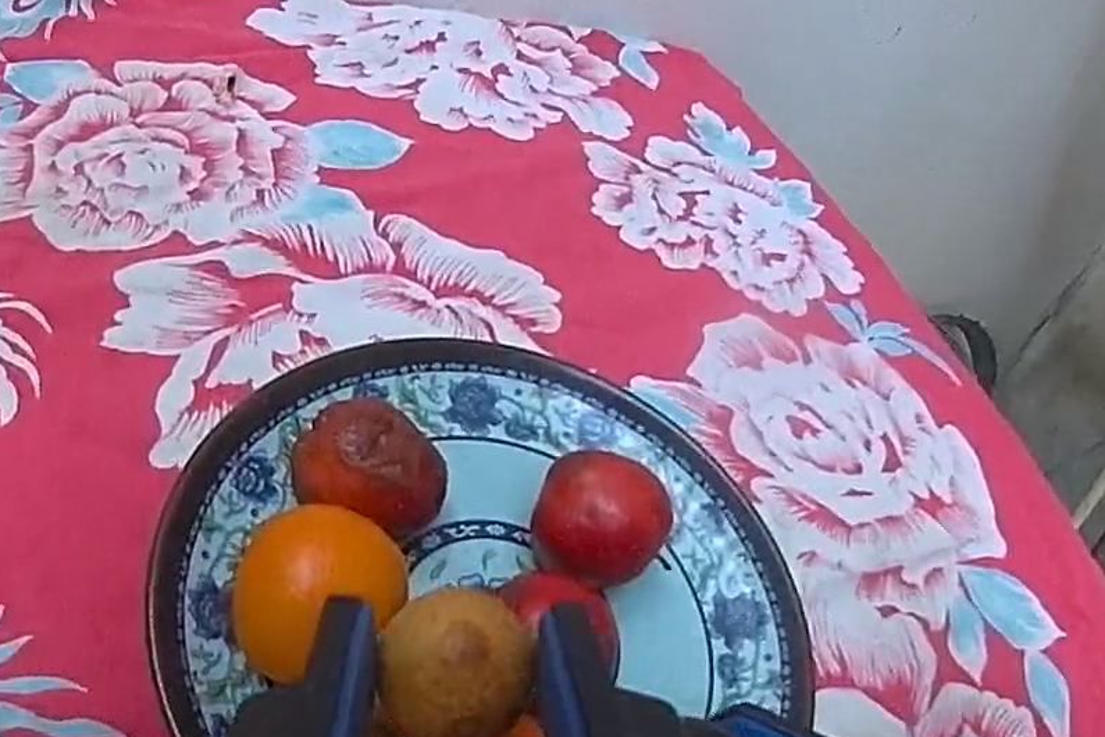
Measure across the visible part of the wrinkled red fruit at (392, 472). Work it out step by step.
Real span ≈ 3.2 cm
Edges: (299, 433), (445, 494)
Span in the image = √((445 - 299)² + (494 - 433)²) = 158 px
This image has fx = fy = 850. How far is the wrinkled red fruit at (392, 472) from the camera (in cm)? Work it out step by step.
Distance = focal length · real span / span in the image = 850 · 3.2 / 158 = 17.2 cm
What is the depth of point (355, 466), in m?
0.167
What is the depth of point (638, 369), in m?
0.256
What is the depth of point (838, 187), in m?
0.588
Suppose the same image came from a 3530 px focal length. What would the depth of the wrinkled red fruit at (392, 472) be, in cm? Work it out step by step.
Distance = focal length · real span / span in the image = 3530 · 3.2 / 158 = 71.5 cm
